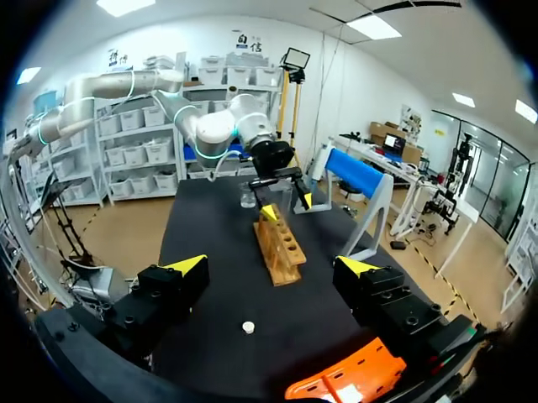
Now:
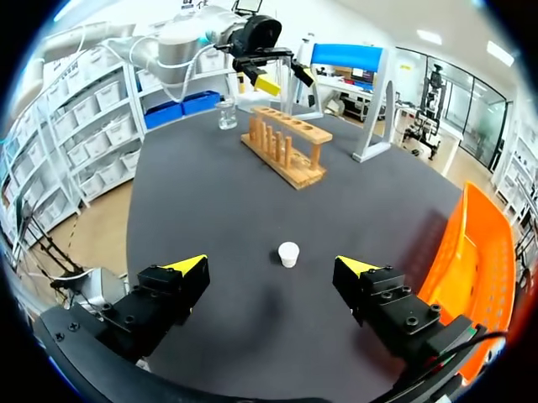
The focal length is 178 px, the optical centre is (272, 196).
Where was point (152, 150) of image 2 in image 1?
[182, 206]
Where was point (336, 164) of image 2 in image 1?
[312, 273]
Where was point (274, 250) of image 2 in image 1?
[241, 323]
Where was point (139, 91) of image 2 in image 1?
hidden
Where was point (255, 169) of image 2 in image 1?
[253, 260]
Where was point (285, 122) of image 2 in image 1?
[279, 235]
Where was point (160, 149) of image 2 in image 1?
[189, 209]
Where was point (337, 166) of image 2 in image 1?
[312, 275]
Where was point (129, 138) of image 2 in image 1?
[166, 162]
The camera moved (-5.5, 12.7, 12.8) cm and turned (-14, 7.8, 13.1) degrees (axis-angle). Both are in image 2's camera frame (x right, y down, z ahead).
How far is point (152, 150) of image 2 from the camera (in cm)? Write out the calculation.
In image 1: (182, 206)
Lens distortion: too large to triangulate
Depth by eye ≈ 46.2 cm
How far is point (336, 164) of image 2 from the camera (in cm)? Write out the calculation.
In image 1: (312, 273)
Lens distortion: too large to triangulate
Depth by eye ≈ 34.8 cm
